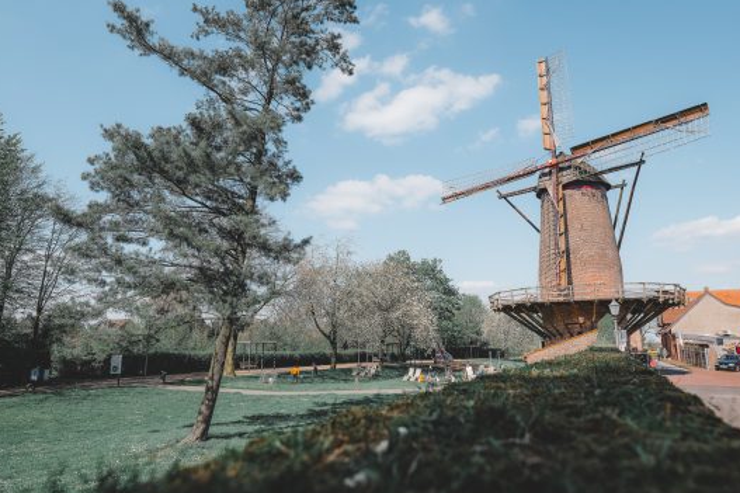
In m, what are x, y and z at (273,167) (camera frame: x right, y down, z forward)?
(-3.14, -2.56, 14.88)

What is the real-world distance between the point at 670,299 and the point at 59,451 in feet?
88.7

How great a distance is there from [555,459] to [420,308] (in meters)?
48.2

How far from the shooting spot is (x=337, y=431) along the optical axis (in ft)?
8.58

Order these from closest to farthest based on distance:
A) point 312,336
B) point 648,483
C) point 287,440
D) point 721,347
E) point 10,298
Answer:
point 648,483 → point 287,440 → point 10,298 → point 721,347 → point 312,336

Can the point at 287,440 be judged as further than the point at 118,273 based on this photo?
No

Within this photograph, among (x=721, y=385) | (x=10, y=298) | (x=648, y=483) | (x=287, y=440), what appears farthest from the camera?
(x=10, y=298)

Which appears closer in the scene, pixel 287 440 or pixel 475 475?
pixel 475 475

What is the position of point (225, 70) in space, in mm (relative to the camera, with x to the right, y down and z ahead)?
(-4734, -5767, 15056)

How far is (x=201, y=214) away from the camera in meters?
14.4

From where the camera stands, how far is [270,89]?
52.4ft

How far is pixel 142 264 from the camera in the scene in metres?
12.9

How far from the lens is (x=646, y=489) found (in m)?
1.53

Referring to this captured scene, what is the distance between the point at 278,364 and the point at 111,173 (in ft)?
143

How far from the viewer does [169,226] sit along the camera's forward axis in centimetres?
1237

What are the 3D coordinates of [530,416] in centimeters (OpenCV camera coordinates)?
(93, 98, 257)

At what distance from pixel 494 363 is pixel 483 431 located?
201 ft

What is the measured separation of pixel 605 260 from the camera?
24.8 meters

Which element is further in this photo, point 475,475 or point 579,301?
point 579,301

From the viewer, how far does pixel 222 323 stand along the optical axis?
44.5 ft

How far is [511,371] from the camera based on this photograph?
643cm

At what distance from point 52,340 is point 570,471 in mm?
37690

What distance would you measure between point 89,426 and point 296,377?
61.5 ft
